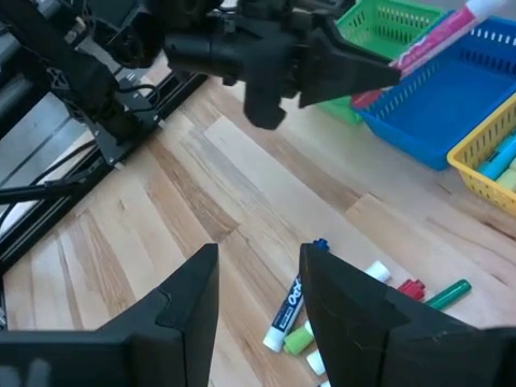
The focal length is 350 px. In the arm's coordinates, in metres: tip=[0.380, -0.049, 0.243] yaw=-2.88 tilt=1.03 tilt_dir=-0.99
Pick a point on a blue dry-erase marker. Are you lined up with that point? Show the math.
Blue dry-erase marker: pixel (493, 167)
Going straight down, the gripper lands at: (376, 366)
Gap right in the image ≈ 0.134 m
Gap up in the image ≈ 0.145 m
Image right, in the arm's axes = (cos(yaw), sin(yaw)) = (cos(-2.88), sin(-2.88)) = (-0.966, -0.259)
Image up, in the arm's axes = (-sin(yaw), cos(yaw)) = (0.259, -0.966)
Move = gap right × image right + gap up × image up = 0.134 × (-0.966, -0.259) + 0.145 × (0.259, -0.966) = (-0.092, -0.175) m
Goal = tip + move = (0.380, -0.049) + (-0.092, -0.175) = (0.288, -0.224) m
Length of the move = √((-0.092)² + (-0.175)²) = 0.198 m
Lined up (within 0.02 m)? 0.198 ≥ 0.02, so no
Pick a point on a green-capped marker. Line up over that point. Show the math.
Green-capped marker: pixel (300, 339)
Going straight down, the gripper lands at: (376, 366)
Gap right in the image ≈ -0.061 m
Gap up in the image ≈ 0.026 m
Image right, in the arm's axes = (cos(yaw), sin(yaw)) = (cos(-2.88), sin(-2.88)) = (-0.966, -0.259)
Image up, in the arm's axes = (-sin(yaw), cos(yaw)) = (0.259, -0.966)
Move = gap right × image right + gap up × image up = -0.061 × (-0.966, -0.259) + 0.026 × (0.259, -0.966) = (0.066, -0.009) m
Goal = tip + move = (0.380, -0.049) + (0.066, -0.009) = (0.446, -0.058) m
Length of the move = √(0.066² + (-0.009)²) = 0.067 m
Already lined up (within 0.02 m)? 0.067 ≥ 0.02, so no
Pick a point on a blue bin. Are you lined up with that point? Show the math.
Blue bin: pixel (426, 113)
Going straight down, the gripper lands at: (376, 366)
Gap right in the image ≈ 0.108 m
Gap up in the image ≈ 0.246 m
Image right, in the arm's axes = (cos(yaw), sin(yaw)) = (cos(-2.88), sin(-2.88)) = (-0.966, -0.259)
Image up, in the arm's axes = (-sin(yaw), cos(yaw)) = (0.259, -0.966)
Move = gap right × image right + gap up × image up = 0.108 × (-0.966, -0.259) + 0.246 × (0.259, -0.966) = (-0.041, -0.266) m
Goal = tip + move = (0.380, -0.049) + (-0.041, -0.266) = (0.339, -0.315) m
Length of the move = √((-0.041)² + (-0.266)²) = 0.269 m
Lined up (within 0.02 m)? 0.269 ≥ 0.02, so no
